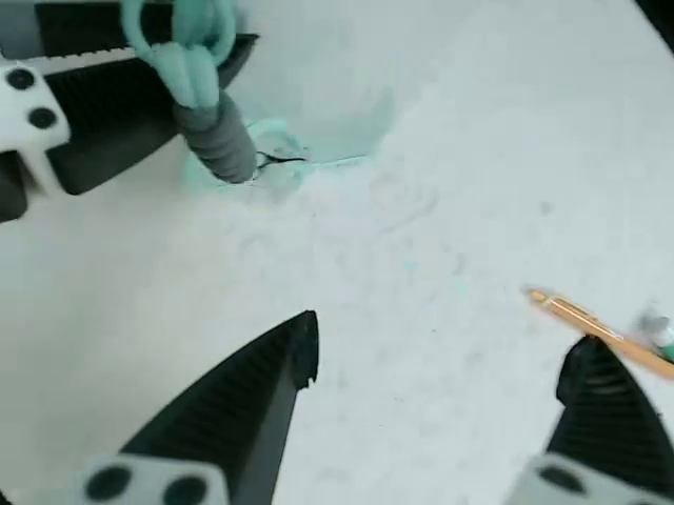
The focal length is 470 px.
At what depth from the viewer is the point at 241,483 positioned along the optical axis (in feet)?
0.253

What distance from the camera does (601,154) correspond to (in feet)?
1.197

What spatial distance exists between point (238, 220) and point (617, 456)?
0.836 ft

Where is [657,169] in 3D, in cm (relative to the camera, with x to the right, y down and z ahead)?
(24.3, -6.5, 37.4)

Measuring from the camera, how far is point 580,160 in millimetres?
360

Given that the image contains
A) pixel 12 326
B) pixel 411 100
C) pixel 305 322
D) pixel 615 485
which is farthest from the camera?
pixel 411 100

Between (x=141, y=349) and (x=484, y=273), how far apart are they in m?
0.227

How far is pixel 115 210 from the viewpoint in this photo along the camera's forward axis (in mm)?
288

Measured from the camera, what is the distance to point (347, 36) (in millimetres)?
334

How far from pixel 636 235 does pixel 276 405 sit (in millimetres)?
355

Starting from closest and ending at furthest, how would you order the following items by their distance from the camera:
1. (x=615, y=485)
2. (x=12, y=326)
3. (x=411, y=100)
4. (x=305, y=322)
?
(x=615, y=485), (x=305, y=322), (x=12, y=326), (x=411, y=100)

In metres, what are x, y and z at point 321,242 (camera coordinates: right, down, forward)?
(-0.017, -0.007, 0.310)

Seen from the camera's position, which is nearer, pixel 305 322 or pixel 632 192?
pixel 305 322

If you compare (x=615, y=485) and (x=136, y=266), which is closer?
(x=615, y=485)

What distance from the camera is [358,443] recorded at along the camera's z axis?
0.977 ft

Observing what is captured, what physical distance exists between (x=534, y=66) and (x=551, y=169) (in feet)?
0.264

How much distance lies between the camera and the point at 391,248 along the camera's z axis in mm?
320

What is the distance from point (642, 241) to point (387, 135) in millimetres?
214

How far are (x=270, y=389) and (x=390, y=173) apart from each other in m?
0.247

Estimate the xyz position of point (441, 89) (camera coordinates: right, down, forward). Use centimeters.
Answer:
(6.7, -11.8, 34.4)

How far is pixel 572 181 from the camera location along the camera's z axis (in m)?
0.357

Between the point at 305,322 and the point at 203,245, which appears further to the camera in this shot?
the point at 203,245

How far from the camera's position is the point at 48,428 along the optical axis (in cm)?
26.3
